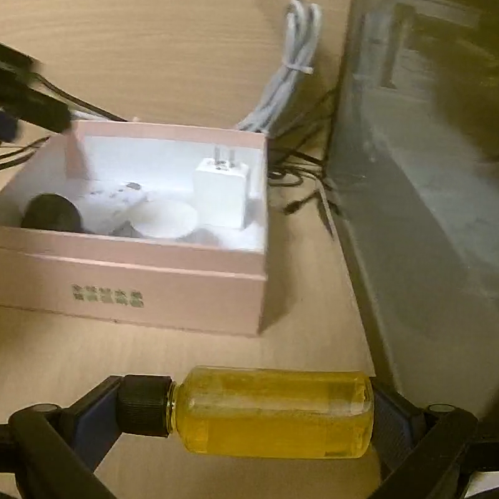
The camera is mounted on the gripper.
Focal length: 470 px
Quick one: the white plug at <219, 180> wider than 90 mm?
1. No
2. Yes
1
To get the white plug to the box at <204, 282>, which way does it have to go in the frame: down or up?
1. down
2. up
1
